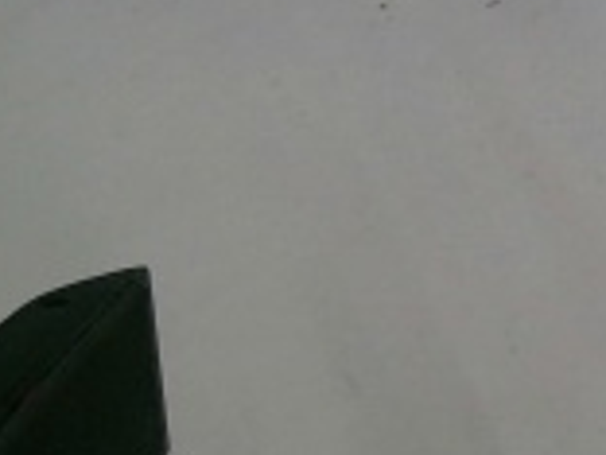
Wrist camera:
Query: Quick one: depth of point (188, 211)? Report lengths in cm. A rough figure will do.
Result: Depth: 30 centimetres.
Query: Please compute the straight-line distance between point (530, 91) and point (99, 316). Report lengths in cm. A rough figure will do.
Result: Around 24 centimetres, point to point.
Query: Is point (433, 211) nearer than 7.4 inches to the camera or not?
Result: no
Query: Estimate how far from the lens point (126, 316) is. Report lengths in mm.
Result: About 90 millimetres.
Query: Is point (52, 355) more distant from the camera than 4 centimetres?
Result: yes
